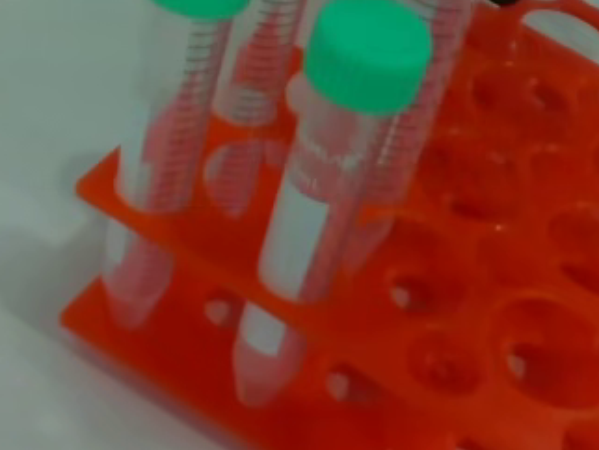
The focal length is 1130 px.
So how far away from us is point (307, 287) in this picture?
22.2 cm
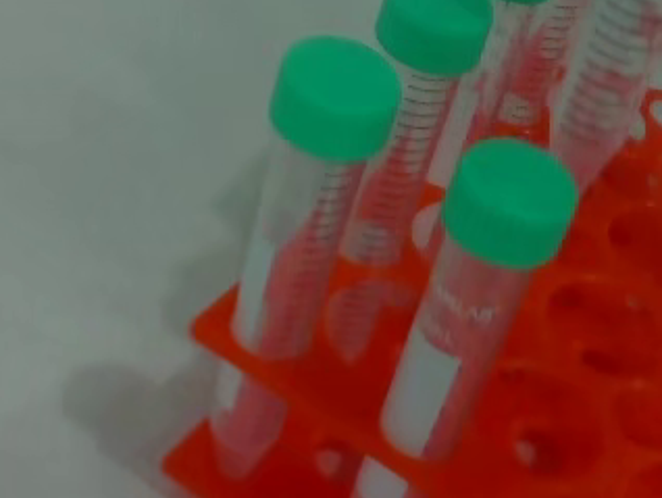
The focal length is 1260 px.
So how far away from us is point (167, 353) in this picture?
31.0 cm
